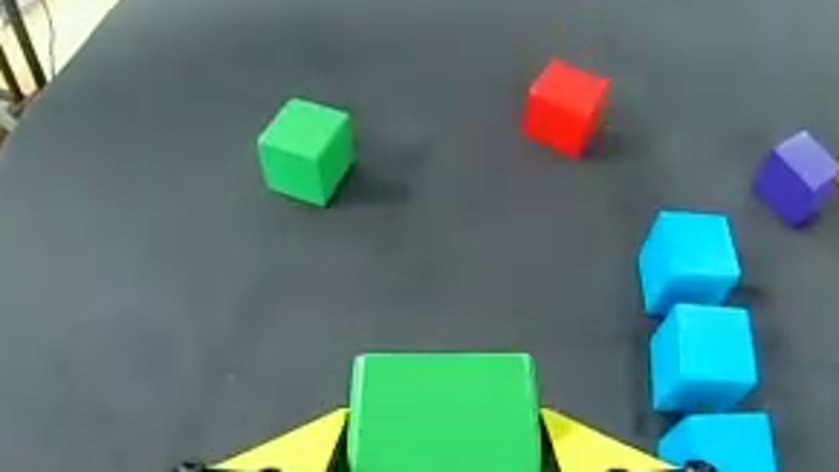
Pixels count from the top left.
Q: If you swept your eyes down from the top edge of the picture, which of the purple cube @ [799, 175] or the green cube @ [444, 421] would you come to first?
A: the purple cube
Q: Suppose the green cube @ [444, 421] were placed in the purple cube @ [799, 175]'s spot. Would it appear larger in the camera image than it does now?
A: no
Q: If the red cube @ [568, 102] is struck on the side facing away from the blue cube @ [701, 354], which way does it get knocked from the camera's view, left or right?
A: right
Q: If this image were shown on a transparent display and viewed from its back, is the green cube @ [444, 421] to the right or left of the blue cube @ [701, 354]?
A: right
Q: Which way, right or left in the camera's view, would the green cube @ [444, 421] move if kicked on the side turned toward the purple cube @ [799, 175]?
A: left
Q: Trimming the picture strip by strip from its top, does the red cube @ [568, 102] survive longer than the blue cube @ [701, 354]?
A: no
